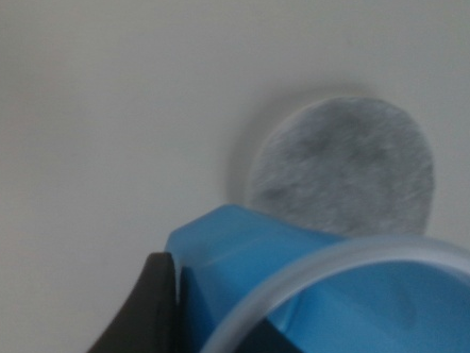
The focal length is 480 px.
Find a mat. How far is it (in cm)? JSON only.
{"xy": [339, 165], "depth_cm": 21.1}
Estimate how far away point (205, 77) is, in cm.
20.5
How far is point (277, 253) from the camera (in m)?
0.19
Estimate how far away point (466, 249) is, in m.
0.23
